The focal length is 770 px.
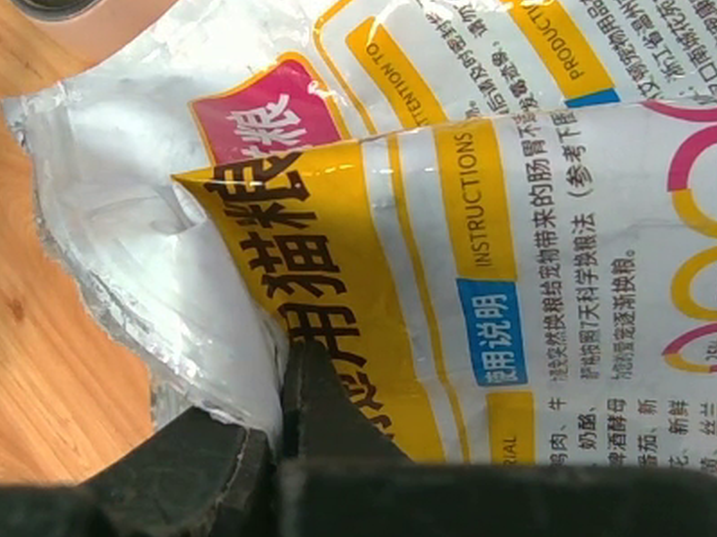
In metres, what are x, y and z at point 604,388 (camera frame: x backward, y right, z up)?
(-0.150, 0.047, -0.023)

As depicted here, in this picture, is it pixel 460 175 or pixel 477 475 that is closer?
pixel 477 475

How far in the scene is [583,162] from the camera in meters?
0.121

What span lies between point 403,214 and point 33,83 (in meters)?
0.429

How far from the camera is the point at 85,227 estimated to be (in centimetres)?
12.8

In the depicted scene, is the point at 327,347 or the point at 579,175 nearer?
the point at 579,175

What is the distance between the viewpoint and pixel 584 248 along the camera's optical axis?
12.7 centimetres

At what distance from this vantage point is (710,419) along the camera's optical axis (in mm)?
154

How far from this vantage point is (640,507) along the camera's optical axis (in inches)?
1.32

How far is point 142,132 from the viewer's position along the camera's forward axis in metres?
0.145

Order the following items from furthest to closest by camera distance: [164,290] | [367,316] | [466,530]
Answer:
[367,316] > [164,290] > [466,530]

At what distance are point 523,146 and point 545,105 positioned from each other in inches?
1.07

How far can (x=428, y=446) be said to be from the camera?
6.19 inches

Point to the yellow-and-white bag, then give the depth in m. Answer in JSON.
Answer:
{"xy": [680, 189], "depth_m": 0.121}

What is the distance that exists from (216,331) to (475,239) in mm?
45

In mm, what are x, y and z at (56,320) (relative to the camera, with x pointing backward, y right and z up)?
(-474, -190, -33)

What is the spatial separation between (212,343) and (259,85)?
66 mm

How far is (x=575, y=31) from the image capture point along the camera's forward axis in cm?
14.3
